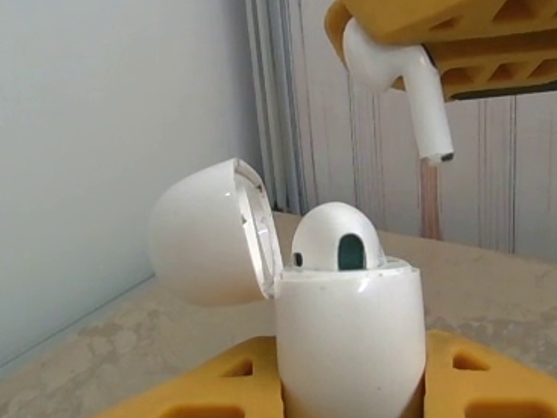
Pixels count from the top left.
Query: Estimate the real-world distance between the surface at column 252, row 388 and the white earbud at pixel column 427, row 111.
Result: Approximately 5.6 cm.
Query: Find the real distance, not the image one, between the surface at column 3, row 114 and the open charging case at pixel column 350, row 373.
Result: Approximately 67.3 cm.
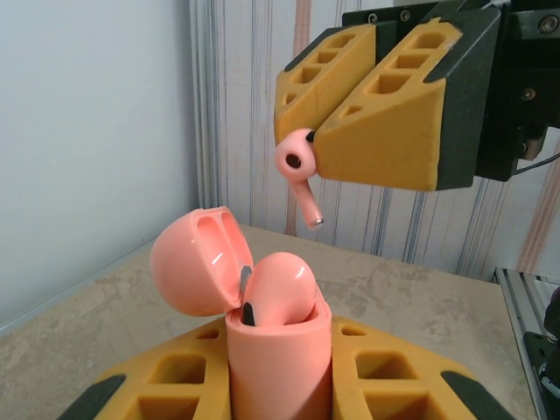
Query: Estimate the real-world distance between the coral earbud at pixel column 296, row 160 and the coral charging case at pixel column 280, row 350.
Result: Approximately 6.1 cm.
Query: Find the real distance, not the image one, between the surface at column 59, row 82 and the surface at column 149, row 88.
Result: Approximately 21.4 cm.
